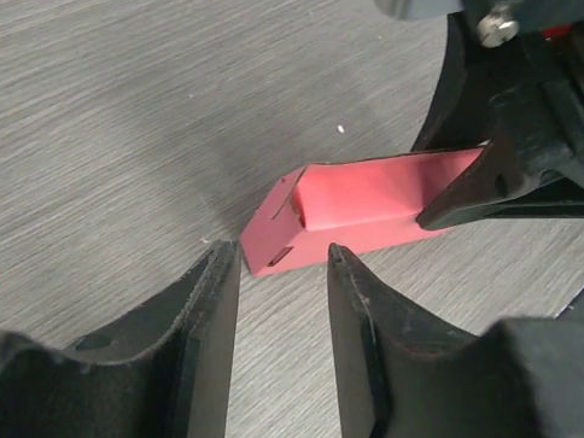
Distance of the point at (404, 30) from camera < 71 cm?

yep

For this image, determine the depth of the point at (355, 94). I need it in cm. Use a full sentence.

From the viewpoint of this photo, the point at (355, 94) is 31.2 cm away.

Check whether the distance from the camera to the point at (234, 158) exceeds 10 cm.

yep

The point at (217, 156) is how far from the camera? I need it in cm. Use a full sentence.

The z-distance from the camera to the point at (217, 156) is 27.1 cm.

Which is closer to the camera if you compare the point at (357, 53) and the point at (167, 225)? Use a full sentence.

Of the two, the point at (357, 53) and the point at (167, 225), the one nearest the camera is the point at (167, 225).

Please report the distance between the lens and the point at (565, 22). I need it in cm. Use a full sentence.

The depth of the point at (565, 22) is 7.3 cm.

